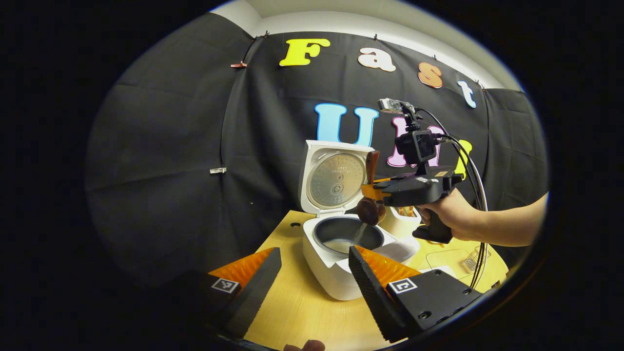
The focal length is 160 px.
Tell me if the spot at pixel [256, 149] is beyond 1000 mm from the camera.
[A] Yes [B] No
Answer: B
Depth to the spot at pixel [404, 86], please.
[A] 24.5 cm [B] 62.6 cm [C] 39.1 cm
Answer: B
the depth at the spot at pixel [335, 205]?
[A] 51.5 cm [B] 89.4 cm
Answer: A
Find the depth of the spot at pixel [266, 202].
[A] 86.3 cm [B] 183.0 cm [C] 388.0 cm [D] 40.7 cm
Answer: A
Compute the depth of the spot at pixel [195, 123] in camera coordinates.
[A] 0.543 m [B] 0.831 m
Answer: A
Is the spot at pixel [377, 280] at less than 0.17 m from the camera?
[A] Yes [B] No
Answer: A
